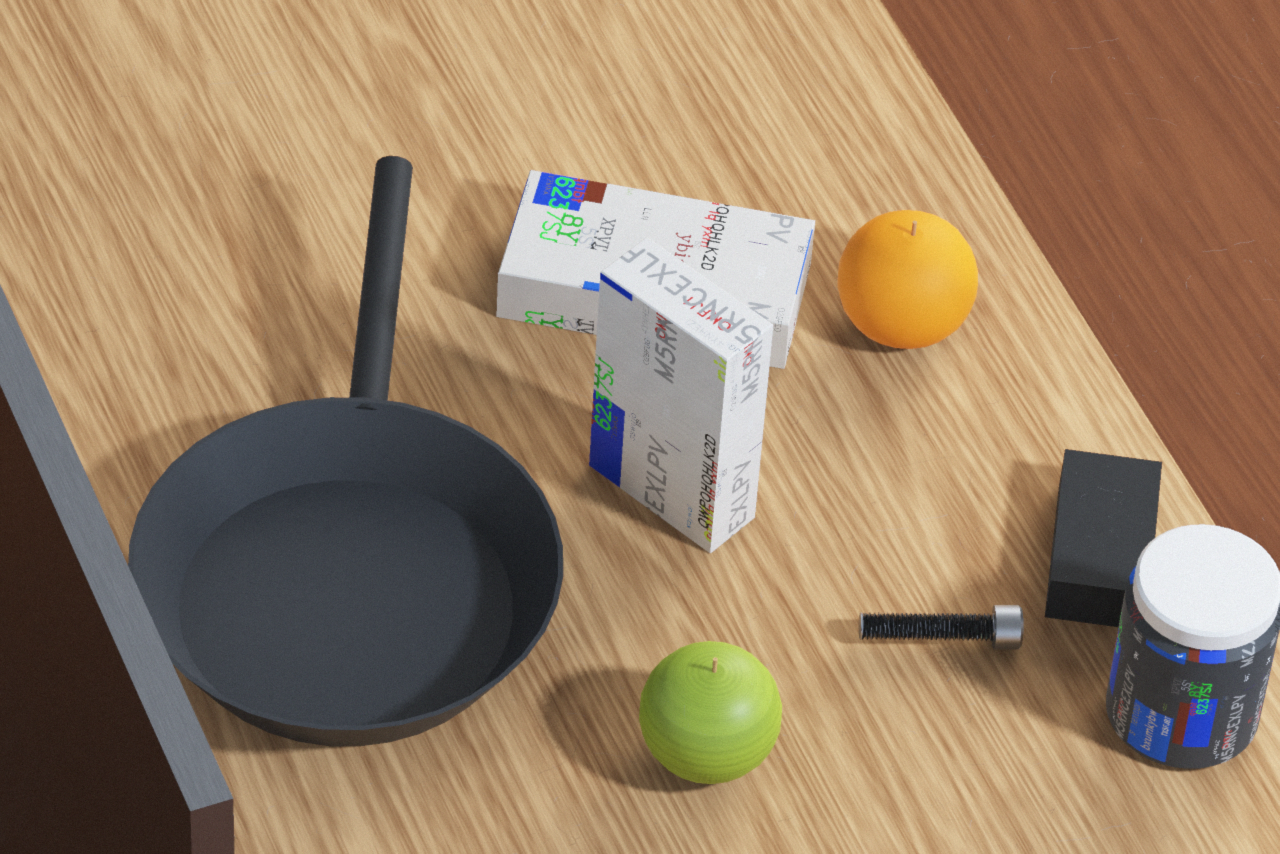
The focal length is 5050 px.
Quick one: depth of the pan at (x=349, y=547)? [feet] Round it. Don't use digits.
nine feet

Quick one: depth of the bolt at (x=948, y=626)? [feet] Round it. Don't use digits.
nine feet

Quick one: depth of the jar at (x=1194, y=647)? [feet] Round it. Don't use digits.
nine feet

